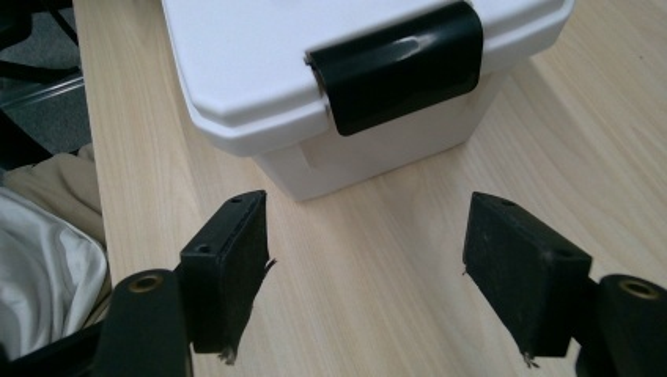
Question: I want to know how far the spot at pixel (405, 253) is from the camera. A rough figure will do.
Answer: Approximately 0.25 m

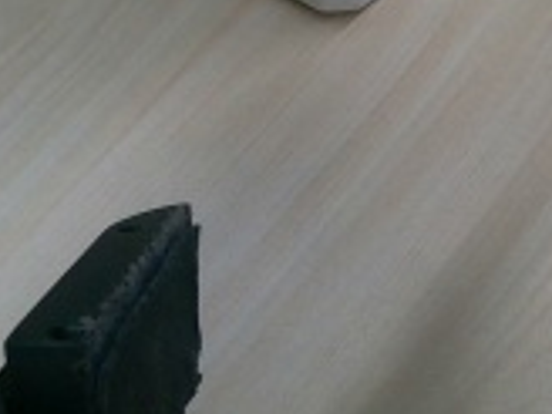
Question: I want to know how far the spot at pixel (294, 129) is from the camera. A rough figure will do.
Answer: Approximately 0.18 m

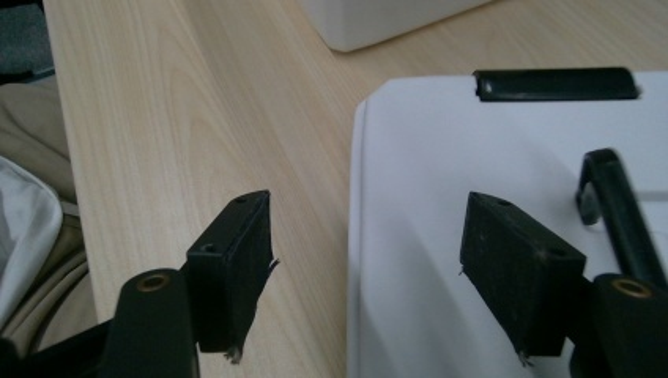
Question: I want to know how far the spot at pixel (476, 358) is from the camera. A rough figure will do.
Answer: Approximately 0.11 m

